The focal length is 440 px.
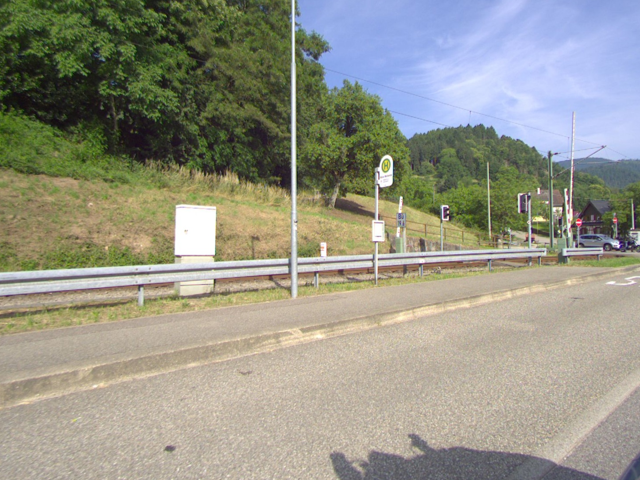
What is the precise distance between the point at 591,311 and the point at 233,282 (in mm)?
8153

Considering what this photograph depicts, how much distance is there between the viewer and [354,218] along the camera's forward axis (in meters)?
30.3

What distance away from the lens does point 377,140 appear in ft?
92.7

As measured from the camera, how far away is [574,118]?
126 ft

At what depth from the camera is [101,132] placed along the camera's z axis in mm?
21621

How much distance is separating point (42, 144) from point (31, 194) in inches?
229

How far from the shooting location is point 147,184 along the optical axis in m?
19.9

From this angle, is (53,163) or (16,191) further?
(53,163)

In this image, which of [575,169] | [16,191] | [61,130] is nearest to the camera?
[16,191]

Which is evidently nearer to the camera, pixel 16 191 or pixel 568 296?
pixel 568 296

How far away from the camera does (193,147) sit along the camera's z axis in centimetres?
2429

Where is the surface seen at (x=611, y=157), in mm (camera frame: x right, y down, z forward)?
(19497, -5332, 29774)

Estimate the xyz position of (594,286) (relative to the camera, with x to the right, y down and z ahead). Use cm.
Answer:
(746, 121, 1222)

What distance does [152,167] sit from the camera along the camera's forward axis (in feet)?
80.8

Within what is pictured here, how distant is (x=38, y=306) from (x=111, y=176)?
13038 millimetres

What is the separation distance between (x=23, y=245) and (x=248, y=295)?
32.8 ft

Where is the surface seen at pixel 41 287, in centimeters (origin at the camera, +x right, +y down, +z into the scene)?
(-397, 65, 620)

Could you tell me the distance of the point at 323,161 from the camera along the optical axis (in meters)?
30.7

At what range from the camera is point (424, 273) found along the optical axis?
48.3 ft

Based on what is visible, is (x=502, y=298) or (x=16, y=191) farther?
(x=16, y=191)

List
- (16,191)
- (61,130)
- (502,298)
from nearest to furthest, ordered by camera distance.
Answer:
(502,298)
(16,191)
(61,130)

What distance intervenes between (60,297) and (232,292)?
3283 millimetres

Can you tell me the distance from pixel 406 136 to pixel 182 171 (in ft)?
50.9
